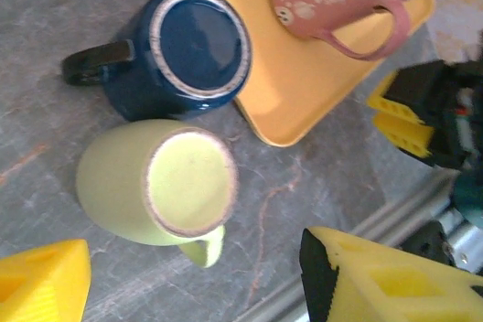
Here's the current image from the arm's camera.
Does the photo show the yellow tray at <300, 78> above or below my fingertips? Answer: above
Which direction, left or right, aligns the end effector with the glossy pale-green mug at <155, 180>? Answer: left
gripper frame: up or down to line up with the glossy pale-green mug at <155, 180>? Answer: down
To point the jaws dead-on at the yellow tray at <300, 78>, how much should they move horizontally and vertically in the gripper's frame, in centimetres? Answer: 11.0 centimetres right; 5.8 centimetres down
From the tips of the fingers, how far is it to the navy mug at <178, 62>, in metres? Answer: about 0.141 metres
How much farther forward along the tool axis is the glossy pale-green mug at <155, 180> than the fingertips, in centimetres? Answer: about 7.8 centimetres
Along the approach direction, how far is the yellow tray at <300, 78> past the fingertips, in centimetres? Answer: about 28.6 centimetres
